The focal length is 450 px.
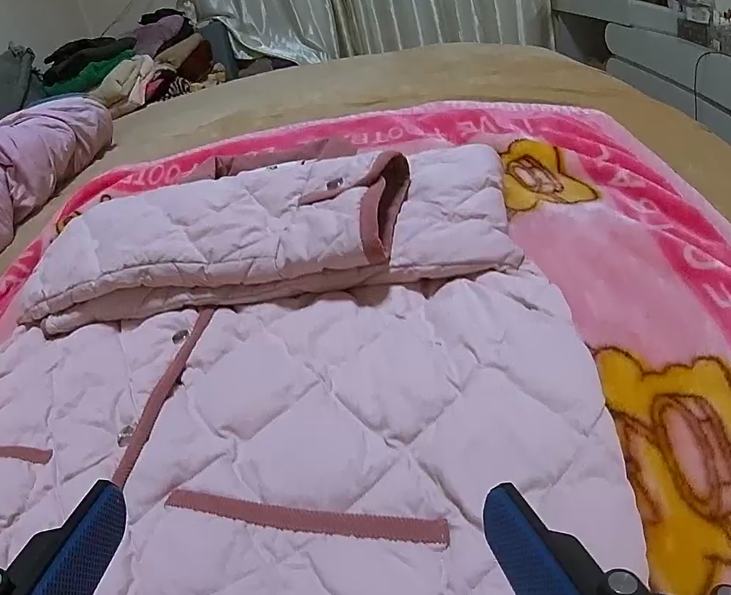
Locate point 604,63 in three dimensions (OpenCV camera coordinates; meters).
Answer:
(1.496, -1.474, 2.162)

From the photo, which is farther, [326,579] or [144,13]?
[144,13]

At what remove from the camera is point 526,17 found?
7.372 ft

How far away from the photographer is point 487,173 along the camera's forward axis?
0.399m

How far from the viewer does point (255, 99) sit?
116.5 centimetres

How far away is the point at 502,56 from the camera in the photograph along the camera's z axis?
120.4cm

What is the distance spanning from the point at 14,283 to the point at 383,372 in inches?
25.72

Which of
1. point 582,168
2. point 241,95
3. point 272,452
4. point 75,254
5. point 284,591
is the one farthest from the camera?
point 241,95

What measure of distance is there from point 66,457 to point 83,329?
170 mm

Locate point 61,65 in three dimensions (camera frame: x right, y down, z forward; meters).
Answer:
(-1.326, -1.156, 1.500)

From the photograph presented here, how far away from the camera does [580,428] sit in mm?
200

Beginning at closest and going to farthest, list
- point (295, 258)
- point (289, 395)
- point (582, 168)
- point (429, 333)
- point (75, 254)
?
point (289, 395)
point (429, 333)
point (295, 258)
point (75, 254)
point (582, 168)

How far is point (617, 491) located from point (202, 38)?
2780mm

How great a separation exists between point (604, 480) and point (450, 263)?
0.603 feet

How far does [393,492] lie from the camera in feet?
0.639

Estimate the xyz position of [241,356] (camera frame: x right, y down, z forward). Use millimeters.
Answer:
(-83, 39, 288)

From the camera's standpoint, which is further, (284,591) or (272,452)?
(272,452)

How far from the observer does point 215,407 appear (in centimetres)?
25.2

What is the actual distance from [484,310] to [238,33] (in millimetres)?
2707

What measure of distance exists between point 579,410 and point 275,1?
277.0 centimetres

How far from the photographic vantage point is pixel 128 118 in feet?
5.154

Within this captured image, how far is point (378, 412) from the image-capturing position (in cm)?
23.3
